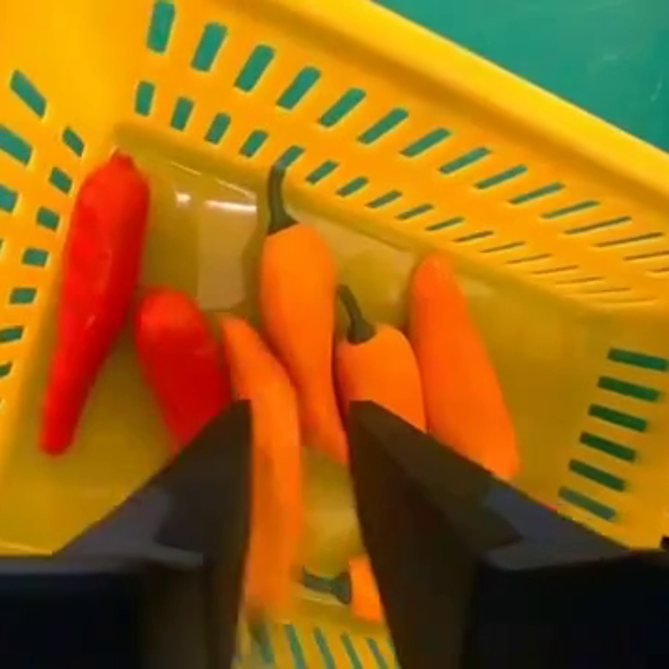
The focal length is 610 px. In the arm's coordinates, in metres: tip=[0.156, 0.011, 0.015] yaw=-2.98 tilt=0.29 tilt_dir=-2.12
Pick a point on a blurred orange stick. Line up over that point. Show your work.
Blurred orange stick: at (272, 465)
Spot straight below the gripper: (308, 427)
Error right in the image ≈ -0.007 m
Error up in the image ≈ -0.007 m
Image right, in the arm's axes = (cos(yaw), sin(yaw)) = (cos(-2.98), sin(-2.98)) = (-0.987, -0.161)
Image up, in the arm's axes = (-sin(yaw), cos(yaw)) = (0.161, -0.987)
Move = error right × image right + error up × image up = -0.007 × (-0.987, -0.161) + (-0.007) × (0.161, -0.987) = (0.006, 0.008) m
Target = tip + move = (0.156, 0.011) + (0.006, 0.008) = (0.162, 0.019) m
Distance to move = √(0.006² + 0.008²) = 0.010 m
Lined up before the move (within 0.02 m)? 0.010 < 0.02, so yes
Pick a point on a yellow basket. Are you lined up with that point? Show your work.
Yellow basket: at (194, 164)
Spot straight below the gripper: (308, 427)
Error right in the image ≈ -0.019 m
Error up in the image ≈ 0.049 m
Image right, in the arm's axes = (cos(yaw), sin(yaw)) = (cos(-2.98), sin(-2.98)) = (-0.987, -0.161)
Image up, in the arm's axes = (-sin(yaw), cos(yaw)) = (0.161, -0.987)
Move = error right × image right + error up × image up = -0.019 × (-0.987, -0.161) + 0.049 × (0.161, -0.987) = (0.027, -0.045) m
Target = tip + move = (0.156, 0.011) + (0.027, -0.045) = (0.183, -0.034) m
Distance to move = √(0.027² + (-0.045)²) = 0.052 m
Lined up (within 0.02 m)? 0.052 ≥ 0.02, so no
